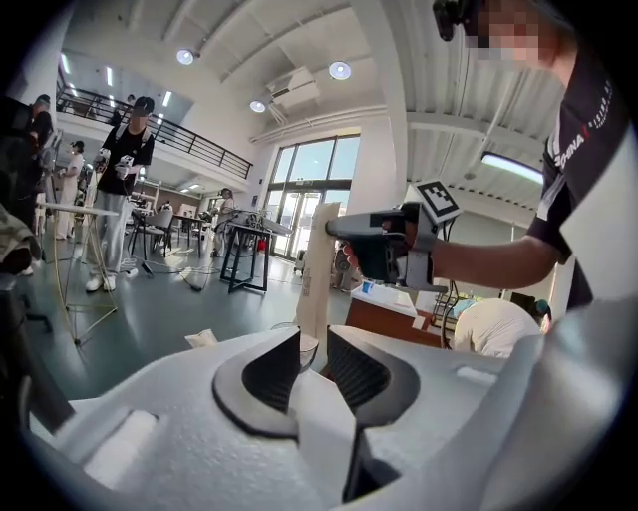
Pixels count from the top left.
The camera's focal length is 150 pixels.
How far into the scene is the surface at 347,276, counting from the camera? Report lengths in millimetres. 2890 mm
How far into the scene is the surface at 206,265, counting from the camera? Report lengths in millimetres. 2130 mm
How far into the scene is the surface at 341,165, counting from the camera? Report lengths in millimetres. 4110 mm
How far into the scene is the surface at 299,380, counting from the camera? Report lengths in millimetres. 206 mm
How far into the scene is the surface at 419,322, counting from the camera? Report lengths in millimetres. 1104 mm
